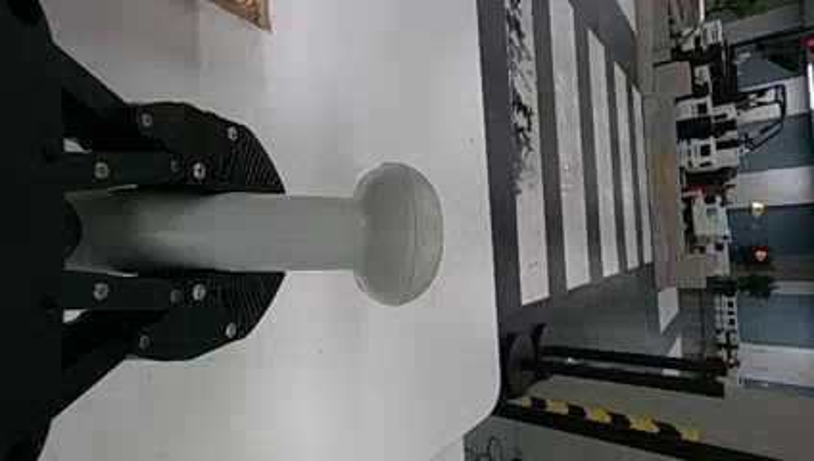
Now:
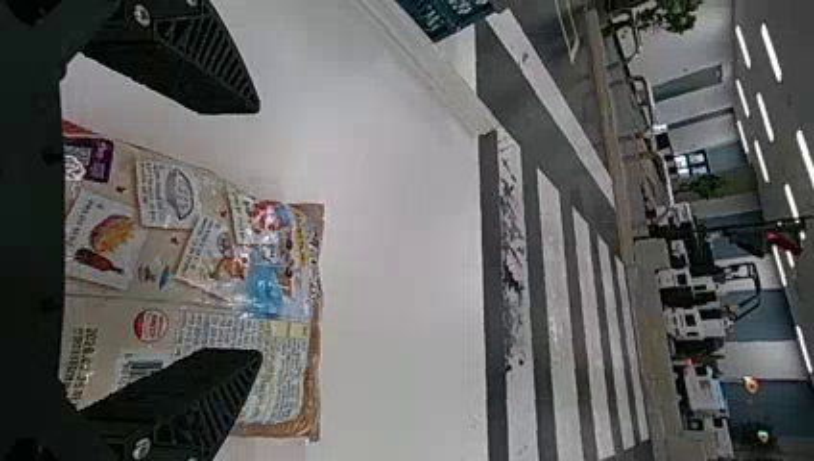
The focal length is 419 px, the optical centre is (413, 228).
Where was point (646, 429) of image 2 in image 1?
[650, 253]
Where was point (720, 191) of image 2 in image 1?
[761, 5]
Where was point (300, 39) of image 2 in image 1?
out of view
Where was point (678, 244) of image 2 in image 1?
[702, 71]
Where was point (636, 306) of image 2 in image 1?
[650, 138]
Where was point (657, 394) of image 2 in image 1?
[664, 224]
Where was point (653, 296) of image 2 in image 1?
[669, 128]
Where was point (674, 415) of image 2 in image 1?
[678, 242]
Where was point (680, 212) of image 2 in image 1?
[709, 32]
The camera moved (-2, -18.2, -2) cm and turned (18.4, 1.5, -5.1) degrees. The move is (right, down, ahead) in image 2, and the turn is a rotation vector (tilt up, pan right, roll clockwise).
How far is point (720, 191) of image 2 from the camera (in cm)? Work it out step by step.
Same point in image 1: (761, 5)
Lens distortion: small
With the camera's turn undone = (761, 5) rotated by (-18.4, -1.5, 5.1) degrees = (722, 186)
Disparity in y = 186 - 191 = -5 px, too small to triangulate
Estimated depth: about 1244.4 cm
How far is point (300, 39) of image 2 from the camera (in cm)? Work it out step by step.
Same point in image 1: out of view, so can't triangulate
Estimated depth: about 40.1 cm
